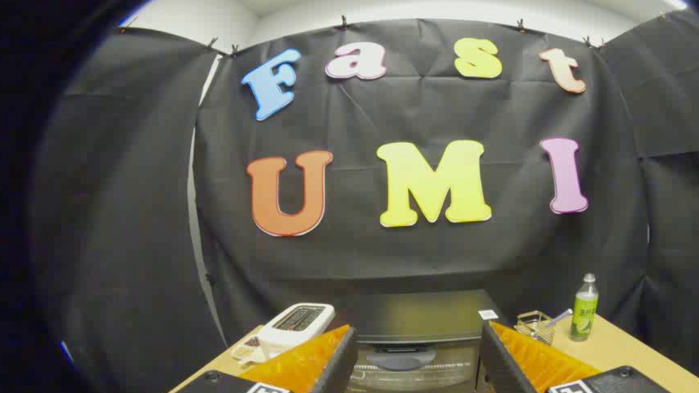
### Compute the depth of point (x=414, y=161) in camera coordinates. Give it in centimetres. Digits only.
85.3

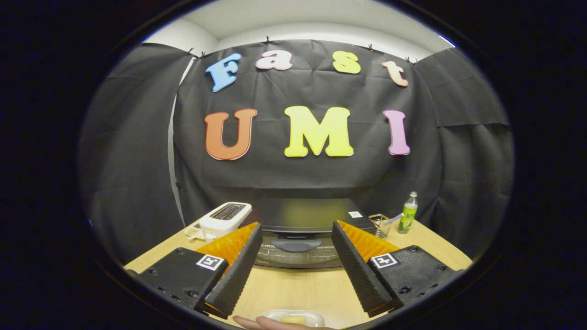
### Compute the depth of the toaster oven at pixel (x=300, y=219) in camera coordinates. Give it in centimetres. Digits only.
36.1

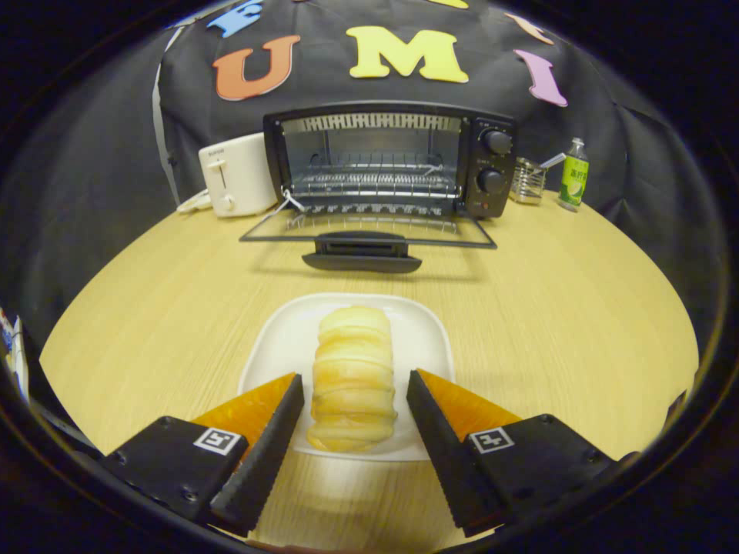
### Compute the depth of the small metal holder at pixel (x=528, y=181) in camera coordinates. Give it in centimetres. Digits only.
40.7

